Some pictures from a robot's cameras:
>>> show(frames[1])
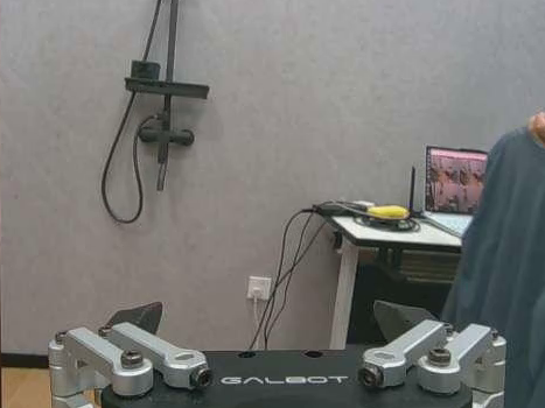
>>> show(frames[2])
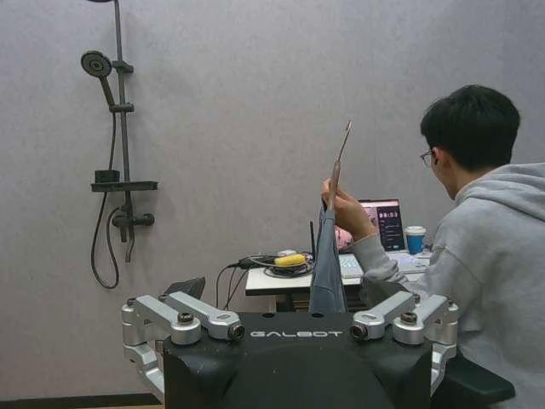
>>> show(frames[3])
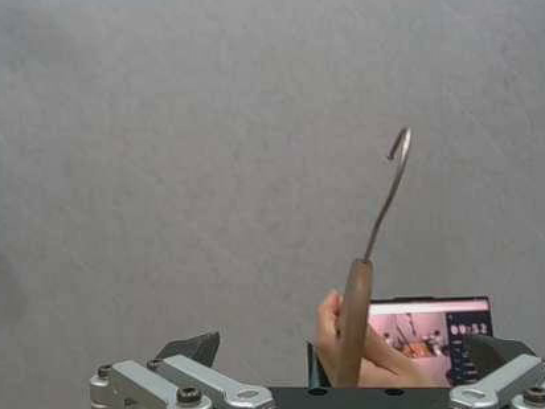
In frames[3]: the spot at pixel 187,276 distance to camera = 1.2 m
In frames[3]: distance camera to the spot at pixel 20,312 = 1.2 m
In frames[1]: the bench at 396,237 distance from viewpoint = 1.3 m
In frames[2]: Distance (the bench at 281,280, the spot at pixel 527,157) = 1.2 m
